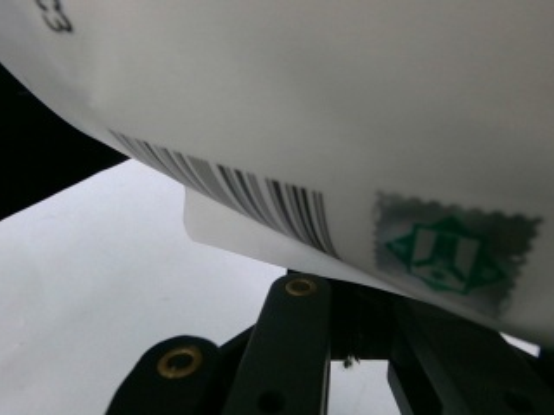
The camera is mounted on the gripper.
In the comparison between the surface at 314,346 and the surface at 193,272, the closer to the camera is the surface at 314,346.
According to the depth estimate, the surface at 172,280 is 9 inches from the camera.
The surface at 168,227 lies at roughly 10 inches from the camera.
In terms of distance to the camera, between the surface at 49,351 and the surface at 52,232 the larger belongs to the surface at 52,232.
